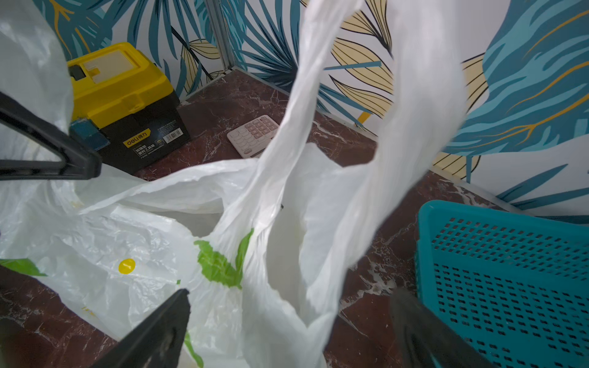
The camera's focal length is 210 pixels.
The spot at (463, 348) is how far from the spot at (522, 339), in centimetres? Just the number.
39.3
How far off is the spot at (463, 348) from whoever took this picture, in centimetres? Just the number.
6.2
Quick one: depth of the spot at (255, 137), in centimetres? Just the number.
49.5
